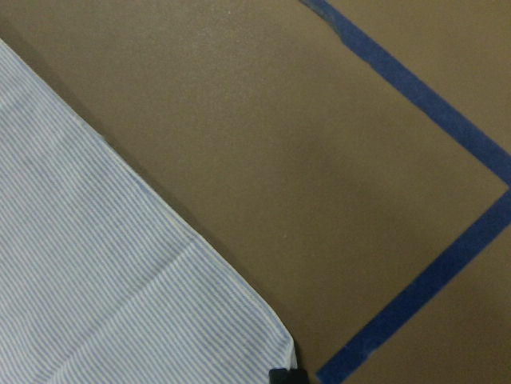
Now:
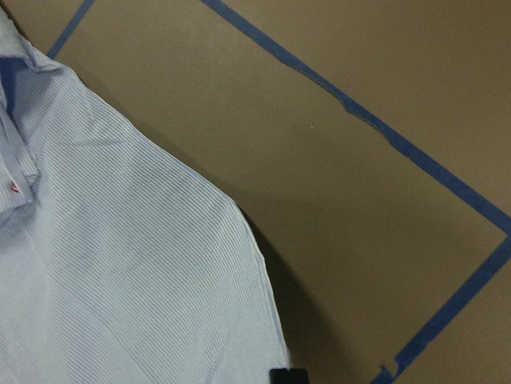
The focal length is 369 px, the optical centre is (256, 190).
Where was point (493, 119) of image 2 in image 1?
[500, 9]
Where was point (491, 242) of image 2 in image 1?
[483, 197]
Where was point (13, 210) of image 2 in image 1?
out of view
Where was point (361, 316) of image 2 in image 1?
[272, 302]
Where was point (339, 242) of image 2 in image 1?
[252, 185]
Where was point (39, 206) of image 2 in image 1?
out of view
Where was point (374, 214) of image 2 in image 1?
[307, 146]
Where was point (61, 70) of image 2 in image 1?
out of view
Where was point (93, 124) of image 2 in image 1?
out of view
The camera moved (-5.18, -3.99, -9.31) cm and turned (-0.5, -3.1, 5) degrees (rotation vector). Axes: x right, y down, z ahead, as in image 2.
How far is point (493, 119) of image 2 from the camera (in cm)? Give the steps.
Match in image 1: (500, 9)
Lens distortion: small
With the camera's turn undone = (500, 9) rotated by (0.5, 3.1, -5) degrees = (513, -24)
Parallax in y = -24 - 119 = -143 px
Pixels from centre = -24 - 190 = -214 px
Depth = (focal length · move down - pixels from centre · move ahead) / parallax = (369 · (-3.99) - (-214) · (-9.31)) / (-143) = (-1472.31 - 1992.34) / (-143) = -3464.65 / (-143) = 24.2 cm
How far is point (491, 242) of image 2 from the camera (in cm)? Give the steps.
Match in image 1: (483, 197)
Lens distortion: small
With the camera's turn undone = (483, 197) rotated by (0.5, 3.1, -5) degrees = (511, 173)
Parallax in y = 173 - 242 = -69 px
Pixels from centre = 173 - 190 = -17 px
Depth = (focal length · move down - pixels from centre · move ahead) / parallax = (369 · (-3.99) - (-17) · (-9.31)) / (-69) = (-1472.31 - 158.27) / (-69) = -1630.58 / (-69) = 23.6 cm
